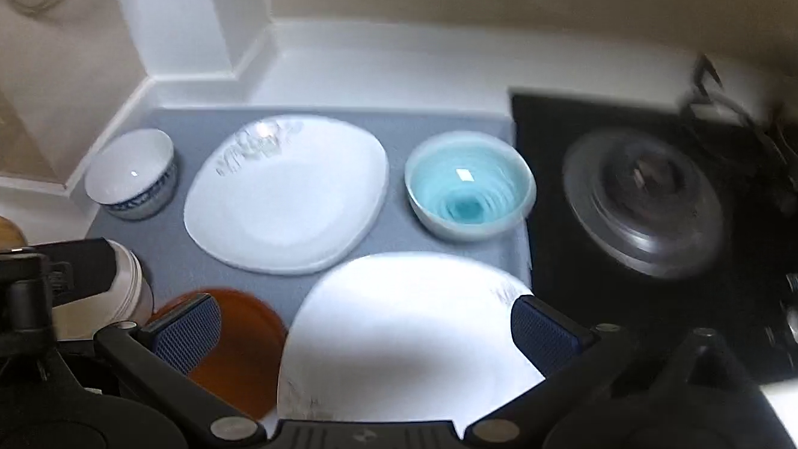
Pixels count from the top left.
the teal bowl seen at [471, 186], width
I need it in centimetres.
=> Around 12.1 centimetres, I'd say.
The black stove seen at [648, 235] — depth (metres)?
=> Roughly 0.392 metres from the viewpoint.
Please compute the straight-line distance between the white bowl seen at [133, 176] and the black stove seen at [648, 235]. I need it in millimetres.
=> The distance is about 550 millimetres.
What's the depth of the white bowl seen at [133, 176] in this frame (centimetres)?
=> It's about 44.7 centimetres away.
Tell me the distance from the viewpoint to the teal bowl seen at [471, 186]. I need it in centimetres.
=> 45.6 centimetres from the camera.
